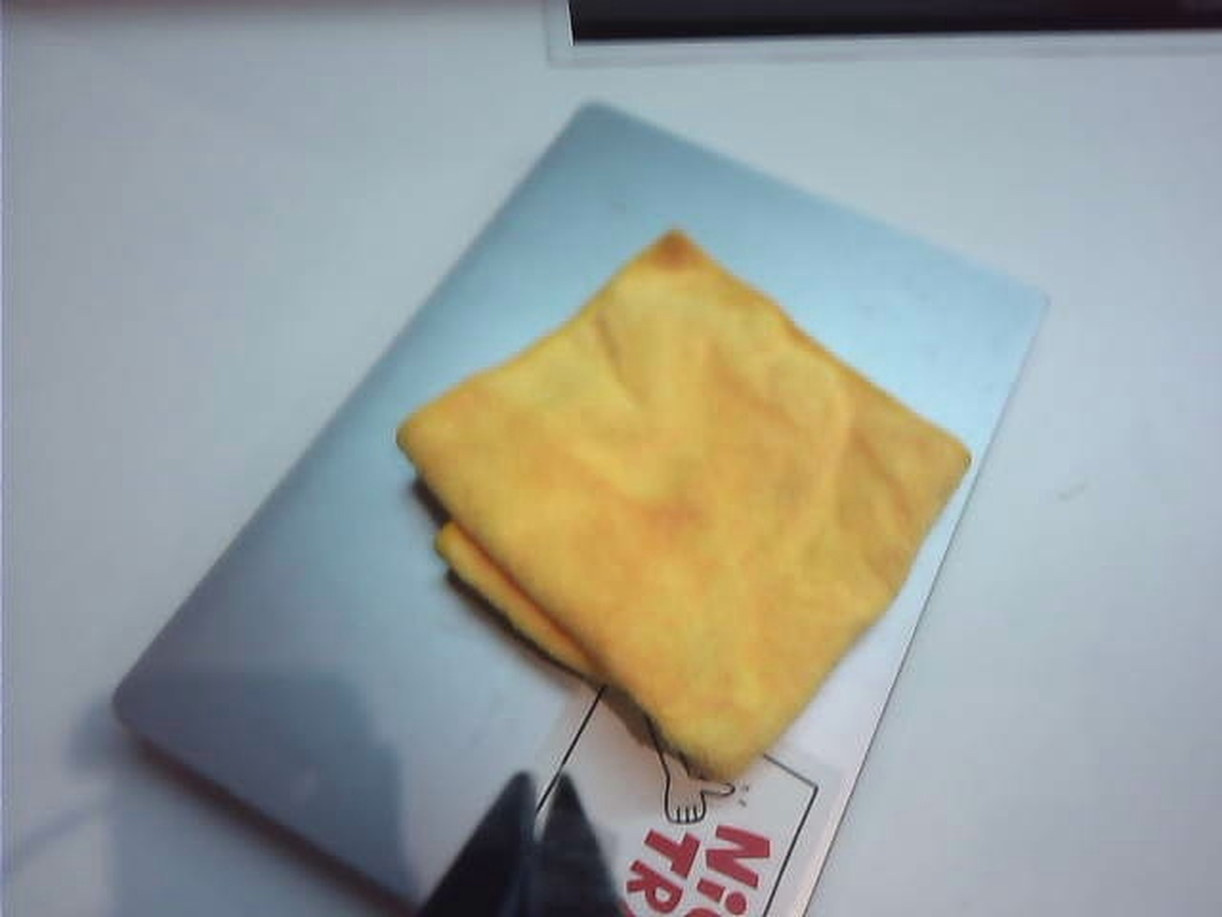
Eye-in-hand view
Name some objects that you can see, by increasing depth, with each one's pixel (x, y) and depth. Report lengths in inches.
- silver laptop: [329, 673]; 11.5 in
- yellow cloth: [682, 497]; 11.9 in

